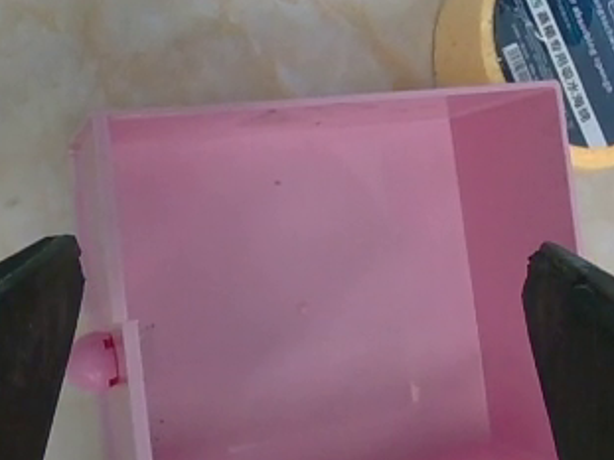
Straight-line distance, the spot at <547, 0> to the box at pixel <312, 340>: 0.171 meters.
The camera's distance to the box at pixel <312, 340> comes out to 0.311 meters.
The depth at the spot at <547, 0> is 0.319 meters.
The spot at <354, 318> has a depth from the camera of 0.318 meters.
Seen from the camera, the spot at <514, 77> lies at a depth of 0.310 meters.
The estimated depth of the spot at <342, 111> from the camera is 0.263 meters.
